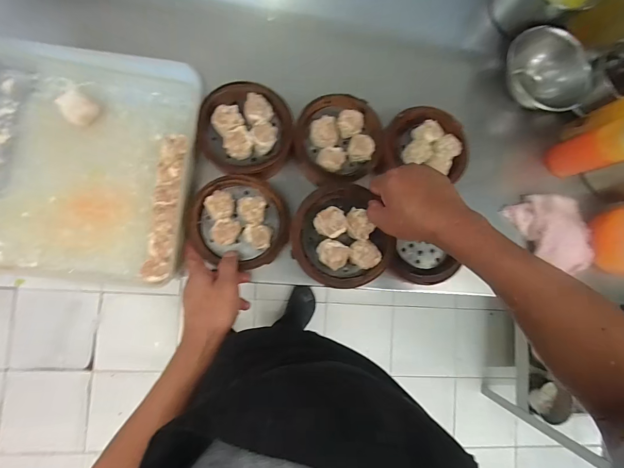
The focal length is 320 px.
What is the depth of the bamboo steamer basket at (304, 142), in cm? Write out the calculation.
Edges: (337, 93), (337, 182)
Physical size ~ 14.1 cm
Apparent size = 182 - 93 = 89 px
Distance = focal length * physical size / apparent size = 320 * 14.1 / 89 = 50.7 cm
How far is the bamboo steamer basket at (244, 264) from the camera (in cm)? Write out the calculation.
Edges: (187, 222), (290, 222)
Physical size ~ 15.6 cm
Apparent size = 290 - 187 = 103 px
Distance = focal length * physical size / apparent size = 320 * 15.6 / 103 = 48.5 cm
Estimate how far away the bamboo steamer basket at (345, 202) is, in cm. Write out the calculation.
Edges: (341, 183), (341, 289)
Physical size ~ 14.5 cm
Apparent size = 289 - 183 = 106 px
Distance = focal length * physical size / apparent size = 320 * 14.5 / 106 = 43.8 cm
